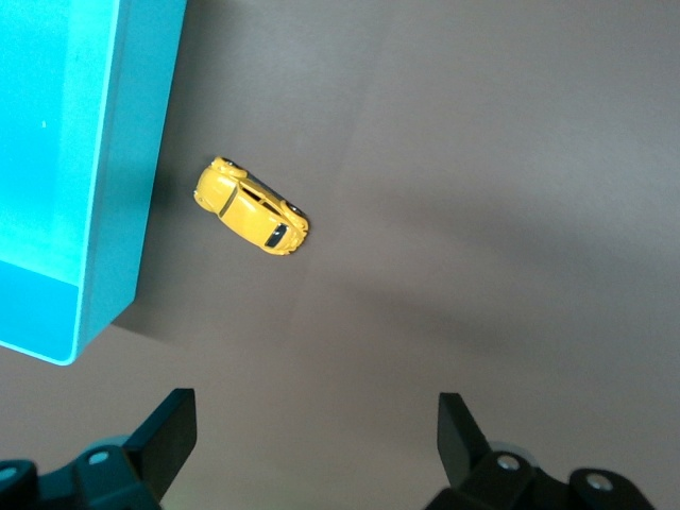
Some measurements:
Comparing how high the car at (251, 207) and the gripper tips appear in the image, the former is higher.
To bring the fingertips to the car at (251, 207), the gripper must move 6.8 cm to the left, 9.0 cm up and 19.2 cm forward.
